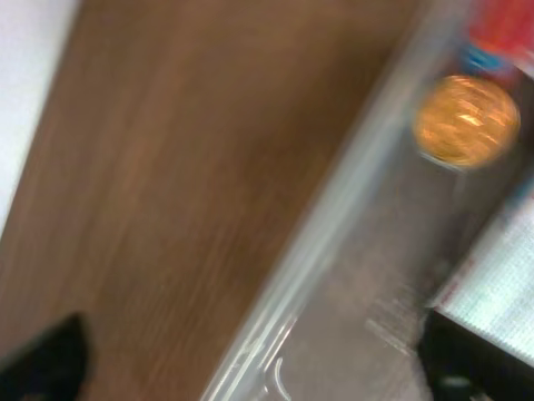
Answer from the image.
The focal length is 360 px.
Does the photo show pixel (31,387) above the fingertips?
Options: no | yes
no
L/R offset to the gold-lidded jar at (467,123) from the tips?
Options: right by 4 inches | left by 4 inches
right by 4 inches
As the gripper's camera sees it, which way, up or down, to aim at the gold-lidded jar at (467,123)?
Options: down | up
up
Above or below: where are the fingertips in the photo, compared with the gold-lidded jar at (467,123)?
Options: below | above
below
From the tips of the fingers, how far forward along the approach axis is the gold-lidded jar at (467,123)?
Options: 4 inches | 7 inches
4 inches
